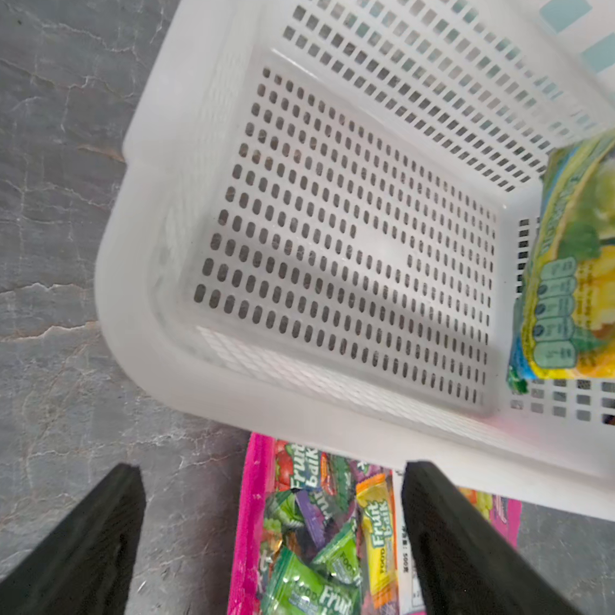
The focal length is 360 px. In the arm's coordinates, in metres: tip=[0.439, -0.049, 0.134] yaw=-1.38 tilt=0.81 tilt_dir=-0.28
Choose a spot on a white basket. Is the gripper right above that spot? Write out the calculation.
White basket: pixel (351, 120)
Where the gripper would land: (174, 426)
Offset right in the image ≈ 0.128 m
Offset up in the image ≈ 0.215 m
Image right, in the arm's axes = (cos(yaw), sin(yaw)) = (cos(-1.38), sin(-1.38)) = (0.190, -0.982)
Image up, in the arm's axes = (-sin(yaw), cos(yaw)) = (0.982, 0.190)
Move = offset right × image right + offset up × image up = 0.128 × (0.190, -0.982) + 0.215 × (0.982, 0.190) = (0.235, -0.085) m
Target = tip + move = (0.439, -0.049) + (0.235, -0.085) = (0.674, -0.134) m
Distance to move = √(0.235² + (-0.085)²) = 0.250 m
Lined up (within 0.02 m)? 0.250 ≥ 0.02, so no
